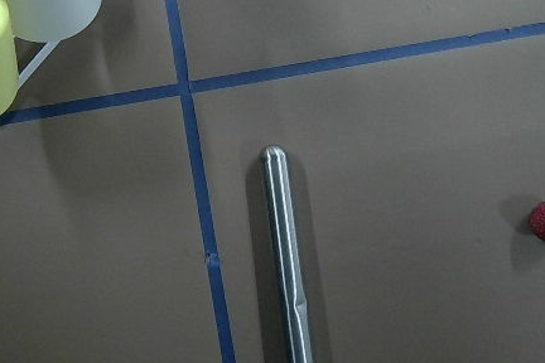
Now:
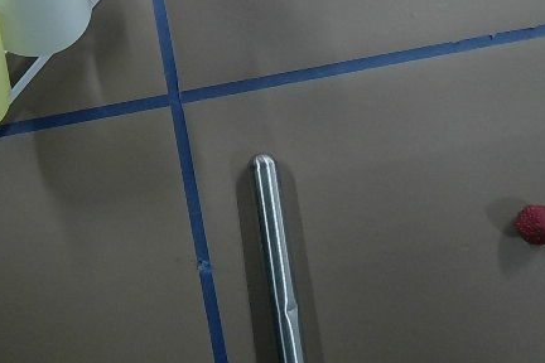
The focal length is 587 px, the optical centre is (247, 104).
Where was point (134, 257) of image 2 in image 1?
[141, 249]
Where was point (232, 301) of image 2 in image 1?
[240, 295]
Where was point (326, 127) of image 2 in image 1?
[338, 120]
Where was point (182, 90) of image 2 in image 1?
[192, 79]
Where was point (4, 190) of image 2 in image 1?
[9, 179]
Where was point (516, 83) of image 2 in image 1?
[532, 78]
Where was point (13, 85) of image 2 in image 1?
[20, 71]
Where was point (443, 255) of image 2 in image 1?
[455, 251]
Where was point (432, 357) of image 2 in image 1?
[441, 354]
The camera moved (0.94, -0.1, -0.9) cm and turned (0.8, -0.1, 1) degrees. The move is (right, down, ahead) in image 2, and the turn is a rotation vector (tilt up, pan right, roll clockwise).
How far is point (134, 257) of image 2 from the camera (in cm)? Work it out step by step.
Match in image 1: (141, 249)
Lens distortion: small
Corrected for the turn = (141, 249) rotated by (-0.8, 0.1, -1) degrees = (144, 260)
Parallax in x = 144 - 134 = 10 px
Pixels from centre = 144 - 247 = -103 px
Depth = (focal length * move right - pixels from centre * move ahead) / parallax = (587 * 0.94 - (-103) * (-0.9)) / 10 = (551.78 - 92.7) / 10 = 459.08 / 10 = 45.9 cm
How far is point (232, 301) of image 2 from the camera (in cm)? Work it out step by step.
Match in image 1: (240, 295)
Lens distortion: small
Corrected for the turn = (240, 295) rotated by (-0.8, 0.1, -1) degrees = (244, 304)
Parallax in x = 244 - 232 = 12 px
Pixels from centre = 244 - 247 = -3 px
Depth = (focal length * move right - pixels from centre * move ahead) / parallax = (587 * 0.94 - (-3) * (-0.9)) / 12 = (551.78 - 2.7) / 12 = 549.08 / 12 = 45.8 cm
